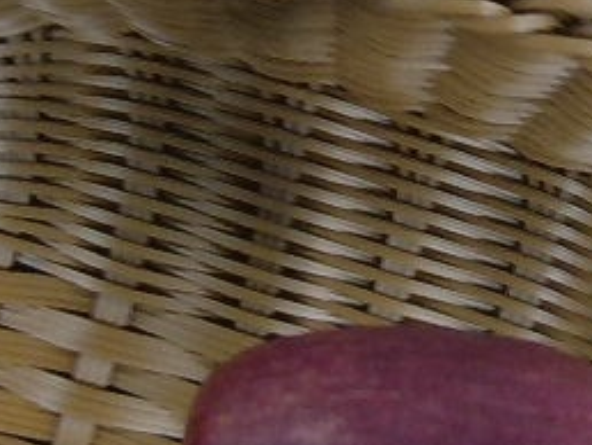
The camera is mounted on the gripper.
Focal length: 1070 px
(1) Farther one, the spot at pixel (72, 329) or the spot at pixel (554, 434)?
1: the spot at pixel (554, 434) 2: the spot at pixel (72, 329)
Solution: 2
(2) Could you estimate how far the spot at pixel (8, 283) is from the camera?
1: 267 mm 2: 584 mm
Solution: 1
(3) the camera and the spot at pixel (150, 134) less than 110 mm apart?
1: No 2: Yes
Solution: 1
(4) I'd like to know the distance between the spot at pixel (492, 393) and the spot at pixel (72, 329).
1: 285 mm 2: 151 mm
Solution: 2
